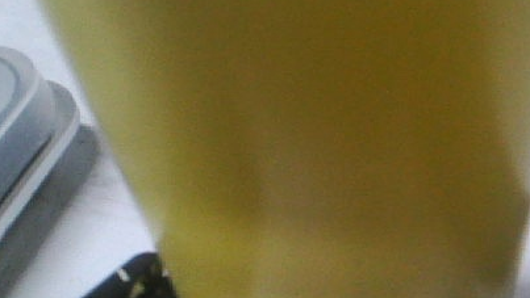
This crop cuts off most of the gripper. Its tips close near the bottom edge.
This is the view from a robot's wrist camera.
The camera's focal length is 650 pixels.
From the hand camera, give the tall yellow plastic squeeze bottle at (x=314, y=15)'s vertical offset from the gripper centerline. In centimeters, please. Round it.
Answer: Up by 6 centimeters.
